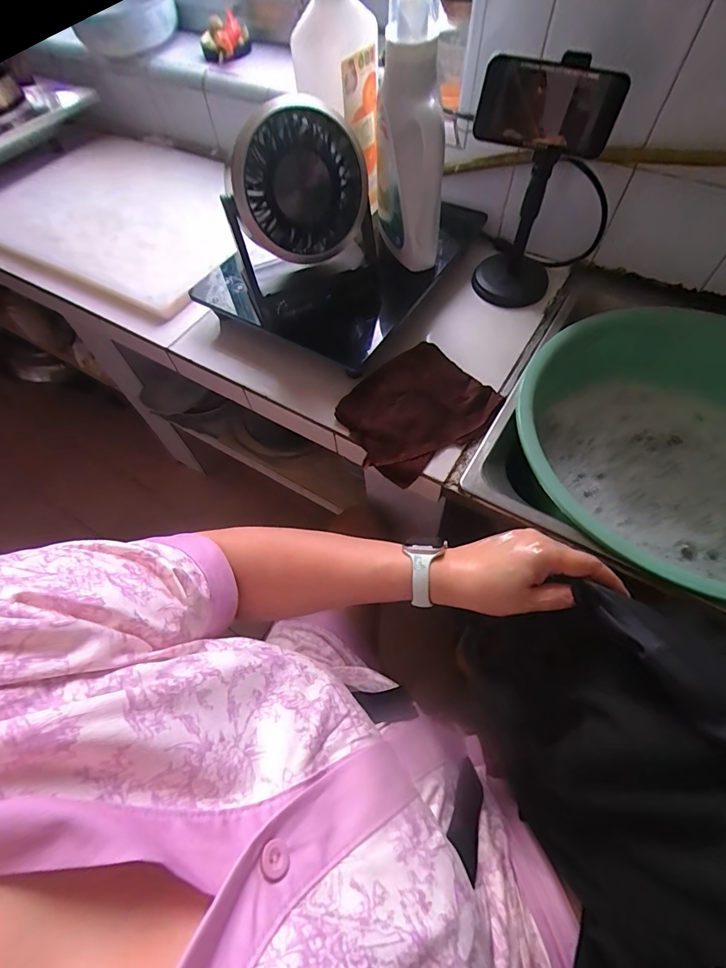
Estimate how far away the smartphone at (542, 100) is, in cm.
44.2
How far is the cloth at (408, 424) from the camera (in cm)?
52.1
